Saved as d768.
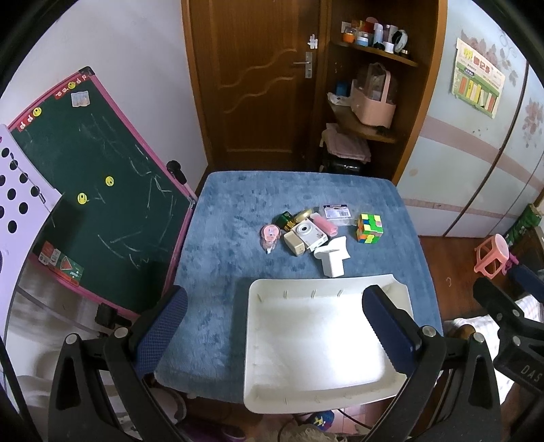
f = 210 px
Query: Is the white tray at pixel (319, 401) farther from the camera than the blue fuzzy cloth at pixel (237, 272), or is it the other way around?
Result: The blue fuzzy cloth
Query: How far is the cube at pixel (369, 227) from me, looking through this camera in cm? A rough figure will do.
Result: 47 cm
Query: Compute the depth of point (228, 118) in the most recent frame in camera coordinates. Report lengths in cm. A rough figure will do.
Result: 135 cm
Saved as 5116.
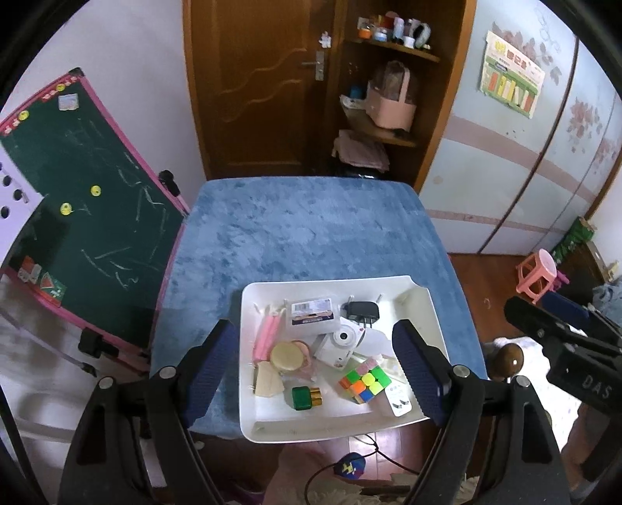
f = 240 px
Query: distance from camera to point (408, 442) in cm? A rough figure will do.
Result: 76 cm
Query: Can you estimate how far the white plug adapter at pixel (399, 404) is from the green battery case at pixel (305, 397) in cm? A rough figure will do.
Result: 14 cm
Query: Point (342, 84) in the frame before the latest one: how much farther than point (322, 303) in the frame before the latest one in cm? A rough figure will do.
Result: 62 cm
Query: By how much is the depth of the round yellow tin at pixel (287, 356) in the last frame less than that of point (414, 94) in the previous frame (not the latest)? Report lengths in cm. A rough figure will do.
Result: 25 cm
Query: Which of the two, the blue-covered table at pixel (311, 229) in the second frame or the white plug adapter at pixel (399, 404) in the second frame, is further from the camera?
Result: The blue-covered table
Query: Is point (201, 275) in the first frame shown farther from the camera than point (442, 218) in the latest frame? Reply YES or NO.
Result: NO
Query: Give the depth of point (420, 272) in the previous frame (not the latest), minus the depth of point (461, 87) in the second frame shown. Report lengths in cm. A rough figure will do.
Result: -14 cm
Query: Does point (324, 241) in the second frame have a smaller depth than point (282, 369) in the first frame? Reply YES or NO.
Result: NO
